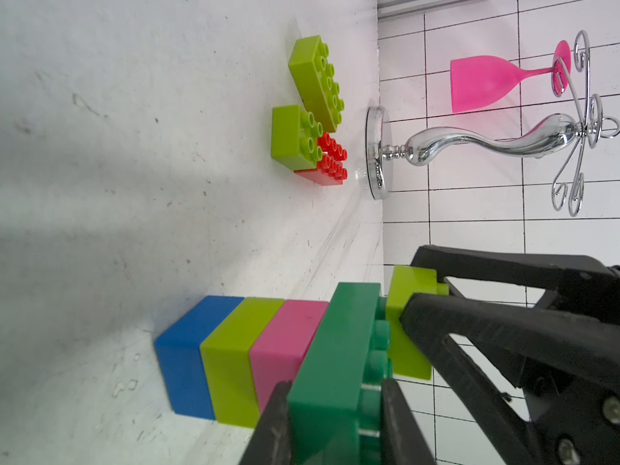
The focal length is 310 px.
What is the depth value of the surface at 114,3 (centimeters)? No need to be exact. About 10 centimeters from the camera.
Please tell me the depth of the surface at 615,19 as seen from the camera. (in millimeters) 481 millimeters.
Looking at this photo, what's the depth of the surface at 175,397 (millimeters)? It's roughly 126 millimeters from the lens.
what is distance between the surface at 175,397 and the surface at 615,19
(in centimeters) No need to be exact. I'd say 78 centimeters.
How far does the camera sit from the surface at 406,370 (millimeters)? Depth: 130 millimeters.
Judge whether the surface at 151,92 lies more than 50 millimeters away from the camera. Yes
